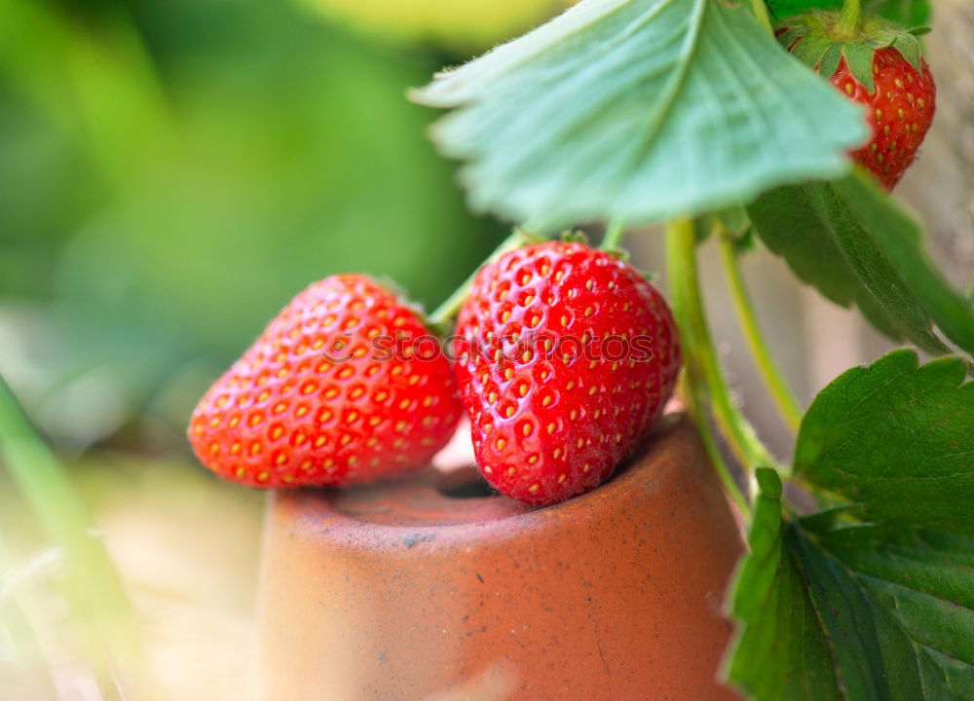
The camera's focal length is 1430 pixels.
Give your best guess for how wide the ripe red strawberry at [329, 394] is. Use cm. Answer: Maybe 3 cm.
